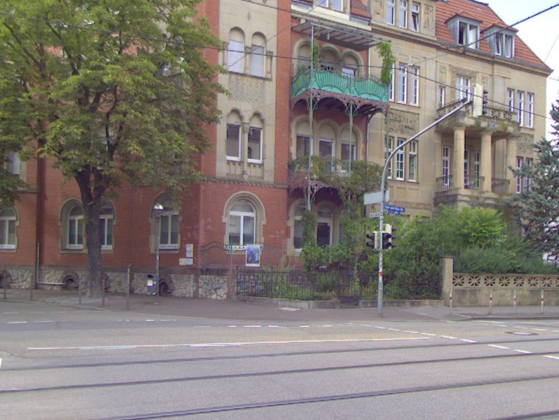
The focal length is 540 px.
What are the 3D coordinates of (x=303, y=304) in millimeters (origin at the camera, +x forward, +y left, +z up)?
(19645, -900, -3342)

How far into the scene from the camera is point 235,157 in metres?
25.3

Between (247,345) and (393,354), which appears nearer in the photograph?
(393,354)

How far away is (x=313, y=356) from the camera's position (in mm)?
8378

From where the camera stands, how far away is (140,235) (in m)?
25.9

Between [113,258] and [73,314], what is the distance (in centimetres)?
1213

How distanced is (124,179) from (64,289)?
5913mm

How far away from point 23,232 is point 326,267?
16719mm

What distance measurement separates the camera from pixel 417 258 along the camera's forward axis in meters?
22.8

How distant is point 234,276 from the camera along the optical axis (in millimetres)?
22605

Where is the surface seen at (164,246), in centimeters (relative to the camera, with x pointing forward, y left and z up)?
(2507, 540, -166)

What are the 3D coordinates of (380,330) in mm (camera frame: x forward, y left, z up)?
(12259, -2308, -2660)

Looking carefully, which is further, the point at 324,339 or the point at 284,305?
the point at 284,305

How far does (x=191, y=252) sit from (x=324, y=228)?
9.64 m

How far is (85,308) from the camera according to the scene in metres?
17.1

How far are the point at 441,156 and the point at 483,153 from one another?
231 cm

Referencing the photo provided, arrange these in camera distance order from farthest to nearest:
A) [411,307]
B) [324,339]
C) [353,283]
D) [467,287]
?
[467,287] > [353,283] > [411,307] > [324,339]

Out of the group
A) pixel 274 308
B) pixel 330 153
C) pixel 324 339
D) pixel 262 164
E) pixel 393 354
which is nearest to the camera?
pixel 393 354

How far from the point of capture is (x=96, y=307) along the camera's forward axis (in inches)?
694

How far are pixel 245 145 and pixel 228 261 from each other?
759 cm

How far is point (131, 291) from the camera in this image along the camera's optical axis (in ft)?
77.4

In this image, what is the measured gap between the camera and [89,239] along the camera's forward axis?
23.1 m

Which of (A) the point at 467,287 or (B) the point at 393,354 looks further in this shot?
(A) the point at 467,287
